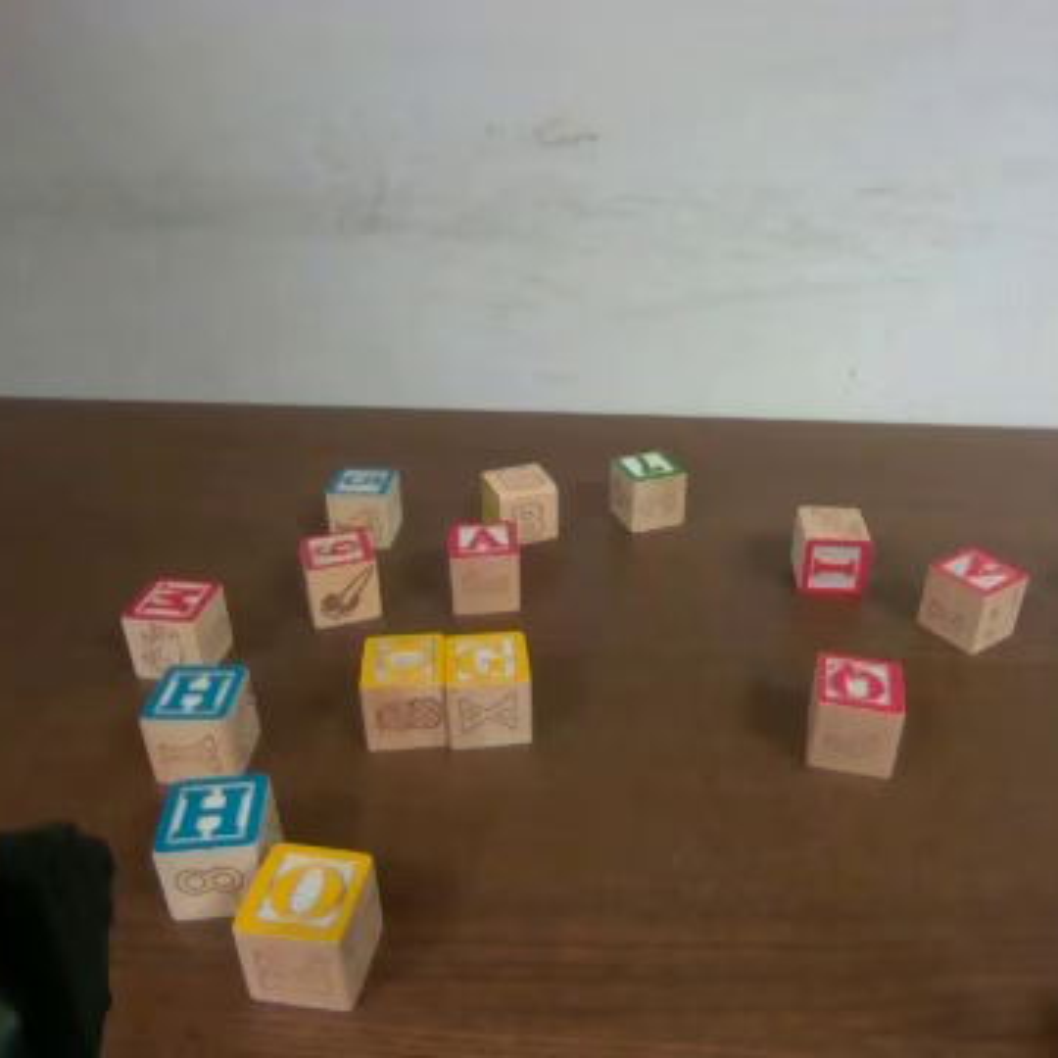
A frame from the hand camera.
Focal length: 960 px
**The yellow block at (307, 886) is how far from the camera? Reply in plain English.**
The yellow block at (307, 886) has a depth from the camera of 26.2 cm.

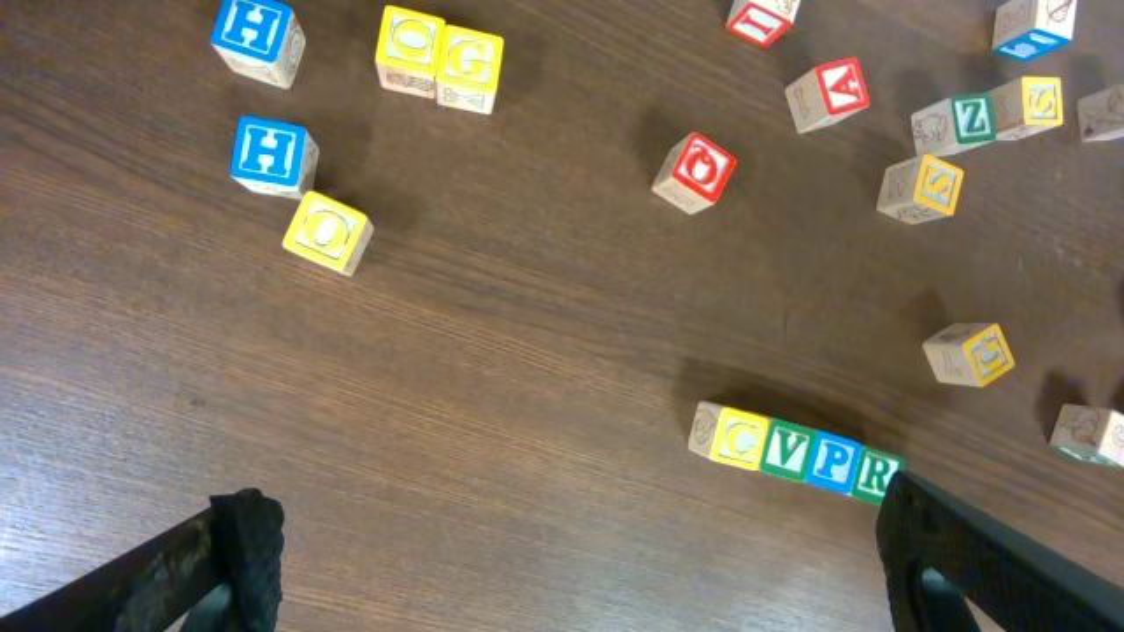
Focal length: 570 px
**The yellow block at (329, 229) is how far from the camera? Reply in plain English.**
The yellow block at (329, 229) has a depth from the camera of 27.3 cm.

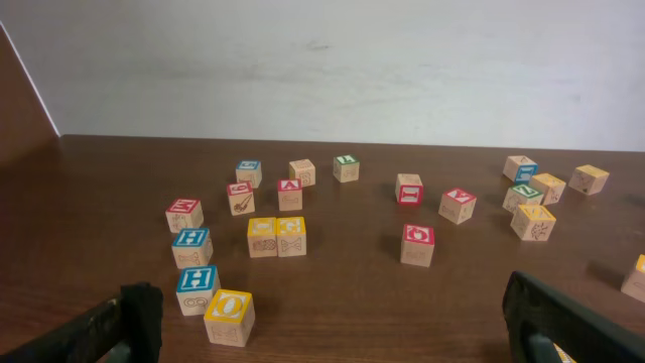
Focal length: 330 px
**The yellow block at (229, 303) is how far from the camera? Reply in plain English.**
The yellow block at (229, 303) has a depth from the camera of 26.3 cm.

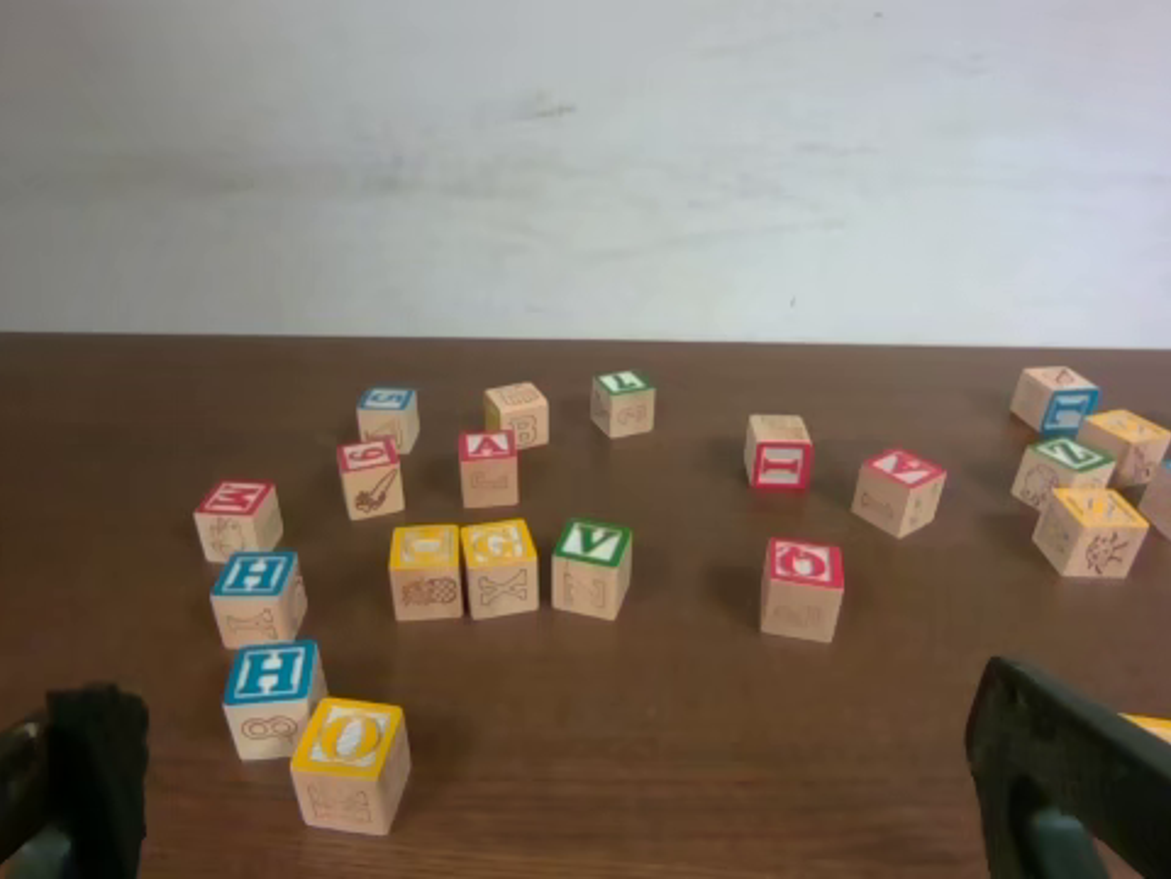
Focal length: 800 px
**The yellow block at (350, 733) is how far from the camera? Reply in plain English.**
The yellow block at (350, 733) has a depth from the camera of 26.5 cm.

